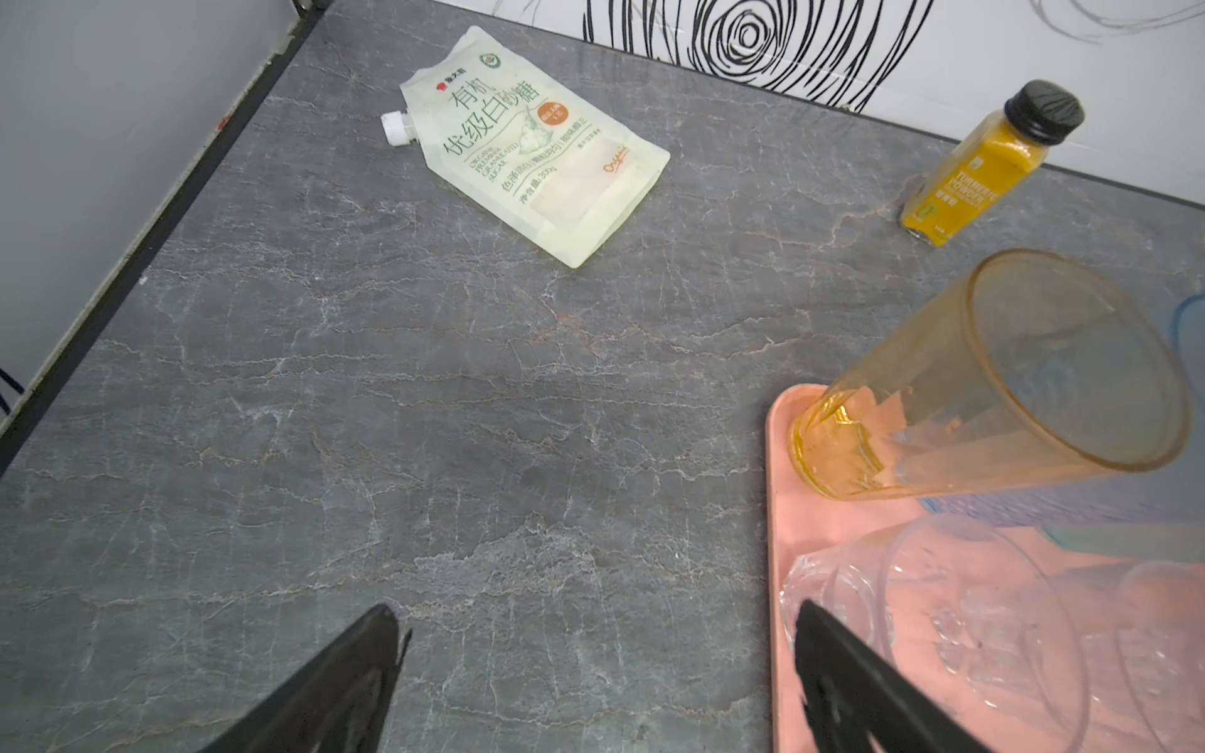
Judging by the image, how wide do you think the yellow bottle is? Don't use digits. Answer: forty-seven millimetres
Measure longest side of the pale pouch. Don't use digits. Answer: two hundred six millimetres
